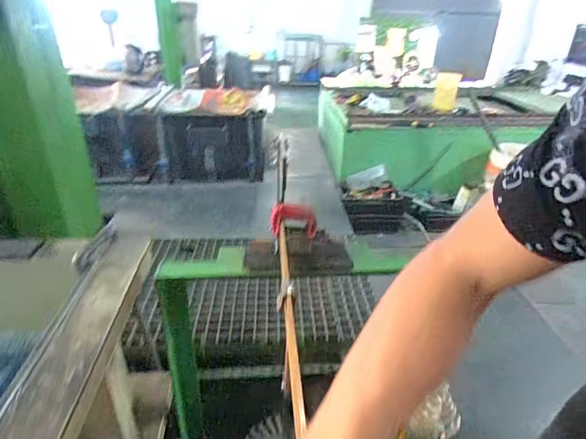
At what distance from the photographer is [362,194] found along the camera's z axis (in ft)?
7.743

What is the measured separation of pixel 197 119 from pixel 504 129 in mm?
1825

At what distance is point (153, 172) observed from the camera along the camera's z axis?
2268 mm

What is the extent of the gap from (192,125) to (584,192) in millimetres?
2278

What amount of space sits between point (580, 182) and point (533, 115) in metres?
2.566

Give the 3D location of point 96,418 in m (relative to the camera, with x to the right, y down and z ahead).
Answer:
(-0.430, 0.437, 0.855)

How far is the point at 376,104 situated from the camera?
2.470 m

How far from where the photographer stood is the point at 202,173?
241.1cm

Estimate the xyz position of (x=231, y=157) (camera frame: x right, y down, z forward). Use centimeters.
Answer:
(-39.0, -39.4, 245.7)

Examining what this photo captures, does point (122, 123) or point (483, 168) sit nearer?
point (122, 123)

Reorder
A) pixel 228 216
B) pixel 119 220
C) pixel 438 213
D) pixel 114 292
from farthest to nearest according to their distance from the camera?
1. pixel 228 216
2. pixel 438 213
3. pixel 119 220
4. pixel 114 292

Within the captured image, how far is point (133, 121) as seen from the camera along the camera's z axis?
2.152 metres

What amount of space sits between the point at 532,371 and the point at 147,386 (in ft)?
3.772

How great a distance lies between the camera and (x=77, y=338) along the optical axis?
632 mm

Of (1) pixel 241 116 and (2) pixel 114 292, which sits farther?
(1) pixel 241 116

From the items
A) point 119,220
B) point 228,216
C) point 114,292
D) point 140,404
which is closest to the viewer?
point 114,292

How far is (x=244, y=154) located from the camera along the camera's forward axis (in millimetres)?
2484

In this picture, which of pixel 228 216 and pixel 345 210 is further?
pixel 228 216

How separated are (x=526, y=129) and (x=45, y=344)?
8.564ft

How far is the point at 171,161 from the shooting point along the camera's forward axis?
7.647 feet

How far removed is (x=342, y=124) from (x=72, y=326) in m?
1.831

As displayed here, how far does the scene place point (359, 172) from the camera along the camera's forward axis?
7.685 feet

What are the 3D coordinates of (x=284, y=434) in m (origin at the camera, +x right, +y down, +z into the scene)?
(-0.020, 0.489, 0.887)
